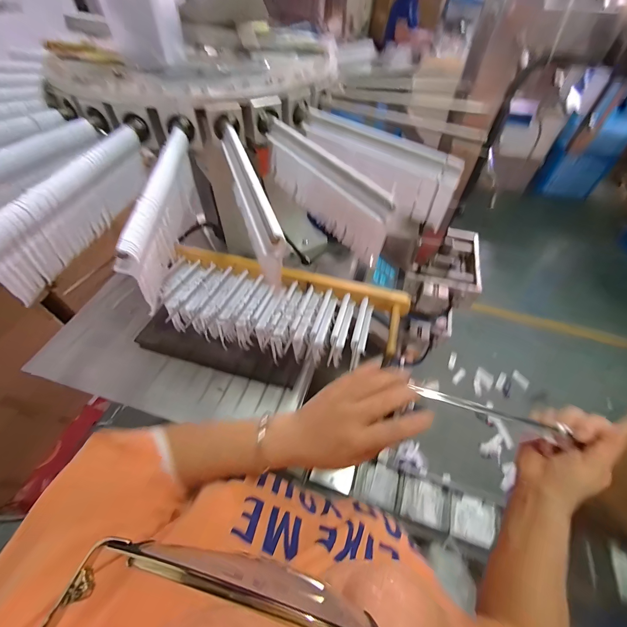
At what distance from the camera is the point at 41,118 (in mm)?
341

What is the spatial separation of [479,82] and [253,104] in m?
0.403

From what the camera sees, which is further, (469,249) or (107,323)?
(469,249)

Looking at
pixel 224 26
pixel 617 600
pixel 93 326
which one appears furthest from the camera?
pixel 617 600

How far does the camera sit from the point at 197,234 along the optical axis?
66.4 cm

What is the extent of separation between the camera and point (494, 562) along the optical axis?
0.341 m

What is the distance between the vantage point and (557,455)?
1.018 feet

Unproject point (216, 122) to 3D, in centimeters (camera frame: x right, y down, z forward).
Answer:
(-11.5, -22.7, 34.6)

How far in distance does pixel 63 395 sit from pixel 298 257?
134.0 centimetres

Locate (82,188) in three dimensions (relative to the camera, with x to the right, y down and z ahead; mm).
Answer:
(-223, -121, 282)

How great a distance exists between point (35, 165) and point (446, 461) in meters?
1.539

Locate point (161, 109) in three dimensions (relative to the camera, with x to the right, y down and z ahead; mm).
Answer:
(-171, -230, 329)

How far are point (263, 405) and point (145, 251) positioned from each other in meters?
0.313

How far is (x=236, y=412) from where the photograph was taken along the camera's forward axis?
0.459 meters

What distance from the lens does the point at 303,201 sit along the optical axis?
1.208 feet

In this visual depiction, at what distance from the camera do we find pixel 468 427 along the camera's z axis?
124.9cm

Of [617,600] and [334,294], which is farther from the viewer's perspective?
[617,600]

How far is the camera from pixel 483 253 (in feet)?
8.125

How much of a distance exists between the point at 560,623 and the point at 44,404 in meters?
1.683

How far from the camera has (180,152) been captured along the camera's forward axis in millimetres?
313

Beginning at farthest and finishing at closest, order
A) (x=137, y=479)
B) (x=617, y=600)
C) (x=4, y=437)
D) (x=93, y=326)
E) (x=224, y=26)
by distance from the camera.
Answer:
1. (x=4, y=437)
2. (x=617, y=600)
3. (x=93, y=326)
4. (x=224, y=26)
5. (x=137, y=479)

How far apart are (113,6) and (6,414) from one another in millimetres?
1470

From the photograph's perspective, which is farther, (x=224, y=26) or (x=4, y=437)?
(x=4, y=437)
